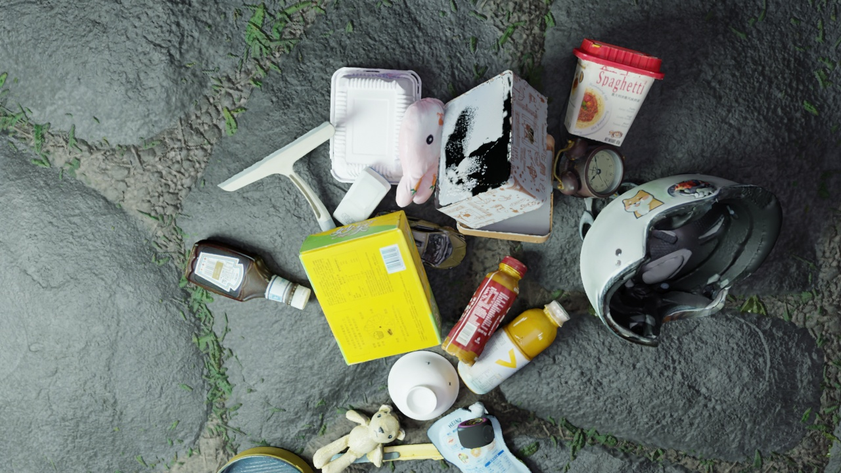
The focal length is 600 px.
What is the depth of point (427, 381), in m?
0.936
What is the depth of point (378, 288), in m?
0.874
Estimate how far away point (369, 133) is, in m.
0.868
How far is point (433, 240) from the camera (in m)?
0.914
